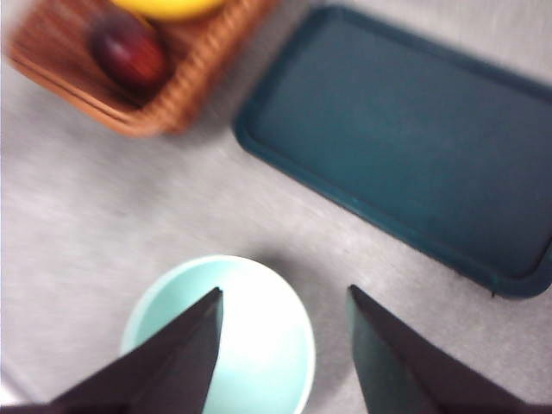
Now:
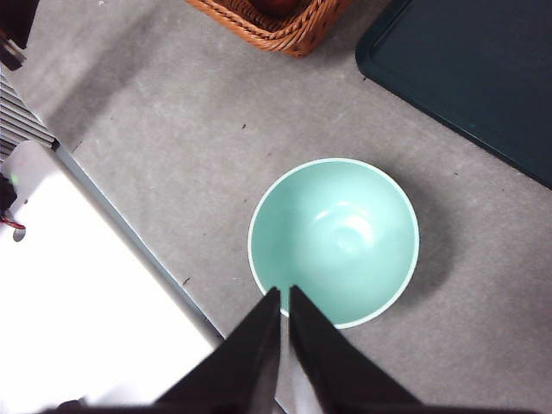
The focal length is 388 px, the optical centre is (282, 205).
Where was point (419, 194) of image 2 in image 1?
[314, 276]
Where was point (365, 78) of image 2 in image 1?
[247, 154]
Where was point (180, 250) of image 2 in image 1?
[53, 373]
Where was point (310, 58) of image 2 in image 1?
[186, 134]
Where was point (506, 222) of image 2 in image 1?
[400, 299]
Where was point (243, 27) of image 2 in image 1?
[101, 112]
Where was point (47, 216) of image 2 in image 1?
out of view
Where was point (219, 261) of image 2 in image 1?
hidden
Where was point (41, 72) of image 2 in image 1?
out of view
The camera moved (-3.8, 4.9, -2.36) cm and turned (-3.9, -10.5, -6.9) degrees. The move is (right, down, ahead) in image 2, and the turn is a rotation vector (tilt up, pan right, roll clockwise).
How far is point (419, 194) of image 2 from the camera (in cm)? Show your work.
Same point in image 1: (314, 276)
Lens distortion: small
With the camera's turn undone = (314, 276) rotated by (3.9, 10.5, 6.9) degrees = (379, 258)
Shift in y = 258 − 194 = 64 px
Pixels from centre = 258 − 205 = 53 px
Depth = (focal length × move down − pixels from centre × move ahead) / shift = (388 × 4.9 − 53 × (-2.36)) / 64 = (1901.2 − (-125.08)) / 64 = 2026.28 / 64 = 31.7 cm
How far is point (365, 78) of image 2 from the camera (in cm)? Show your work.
Same point in image 1: (247, 154)
Lens distortion: small
With the camera's turn undone = (247, 154) rotated by (3.9, 10.5, 6.9) degrees = (326, 127)
Shift in y = 127 − 78 = 49 px
Pixels from centre = 127 − 205 = -78 px
Depth = (focal length × move down − pixels from centre × move ahead) / shift = (388 × 4.9 − (-78) × (-2.36)) / 49 = (1901.2 − 184.08) / 49 = 1717.12 / 49 = 35.0 cm
